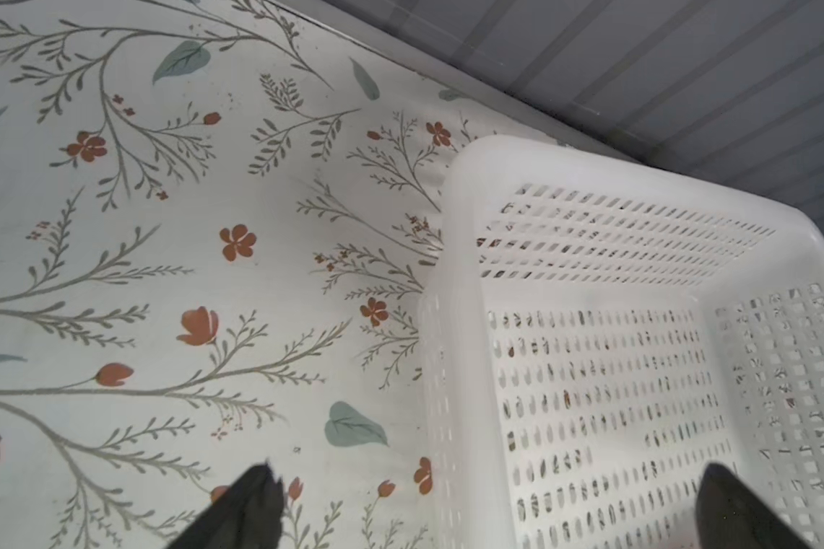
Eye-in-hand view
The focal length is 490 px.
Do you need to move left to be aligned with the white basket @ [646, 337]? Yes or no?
No.
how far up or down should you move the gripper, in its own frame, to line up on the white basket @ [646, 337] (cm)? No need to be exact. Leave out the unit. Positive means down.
16
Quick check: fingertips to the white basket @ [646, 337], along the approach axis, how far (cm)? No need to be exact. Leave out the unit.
23
